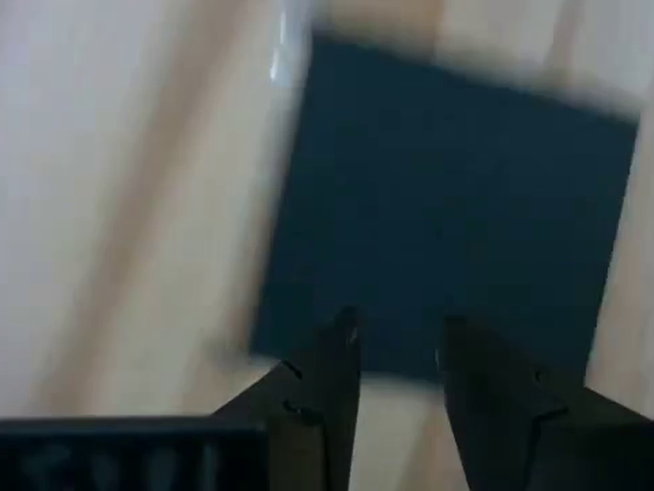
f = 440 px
Say the depth of the spot at (x=94, y=304). Measure in cm. Tell me briefly. About 16.7 centimeters from the camera.
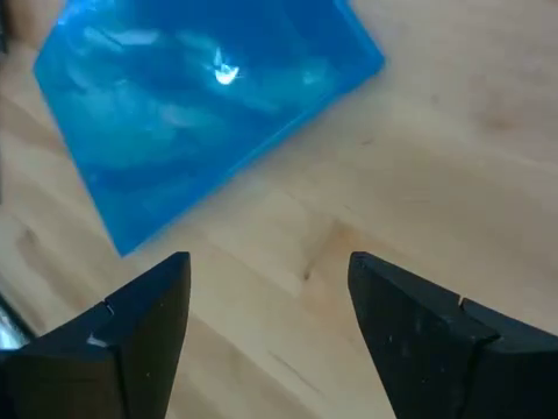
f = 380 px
Say the depth of the spot at (x=170, y=184). Measure in cm. Tell me briefly. About 18.9 centimeters from the camera.
